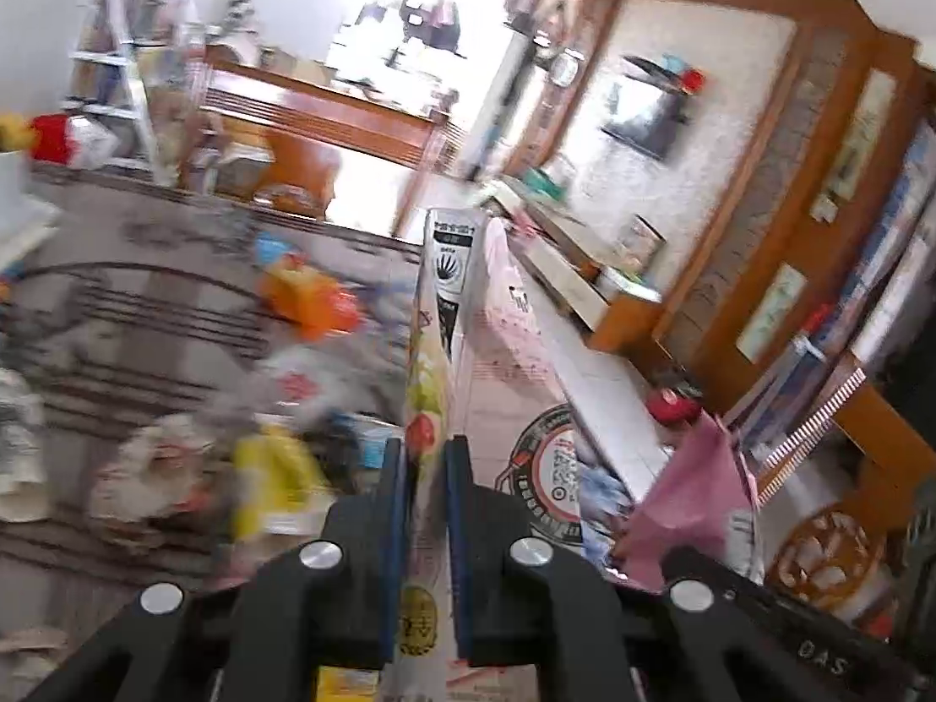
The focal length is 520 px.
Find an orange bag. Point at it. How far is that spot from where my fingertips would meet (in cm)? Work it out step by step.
Where the fingertips would meet: at (427, 458), depth ≈ 13.1 cm
Orange bag: at (306, 299), depth ≈ 48.3 cm
Ahead = object depth - fingertip depth = 48.3 - 13.1 = 35.2 cm
Right of the fingertips ≈ -11.5 cm
Down from the fingertips ≈ -5.7 cm
Distance = sqrt(ahead^2 + right^2 + down^2) = sqrt(35.2^2 + (-11.5)^2 + (-5.7)^2) = 37.5 cm
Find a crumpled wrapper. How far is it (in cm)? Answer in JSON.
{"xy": [154, 476], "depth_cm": 23.7}
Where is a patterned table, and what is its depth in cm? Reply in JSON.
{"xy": [111, 299], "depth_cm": 42.9}
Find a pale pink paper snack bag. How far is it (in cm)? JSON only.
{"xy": [500, 383], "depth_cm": 13.6}
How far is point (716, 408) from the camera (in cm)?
227.3
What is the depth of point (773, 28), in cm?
211.9
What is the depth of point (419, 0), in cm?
442.3
